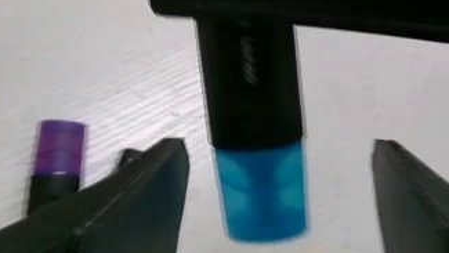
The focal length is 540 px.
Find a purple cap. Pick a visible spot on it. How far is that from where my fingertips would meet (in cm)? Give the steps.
Where the fingertips would meet: pixel (278, 149), depth: about 14.9 cm
Purple cap: pixel (61, 137), depth: about 30.0 cm
Forward = object depth - fingertip depth = 30.0 - 14.9 = 15.1 cm
Right of the fingertips: about -12.7 cm
Down from the fingertips: about 1.0 cm
Distance = sqrt(forward^2 + right^2 + down^2) = sqrt(15.1^2 + (-12.7)^2 + 1.0^2) = 19.8 cm
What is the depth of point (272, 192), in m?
0.153
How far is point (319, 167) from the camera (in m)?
0.366
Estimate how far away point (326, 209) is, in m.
0.354
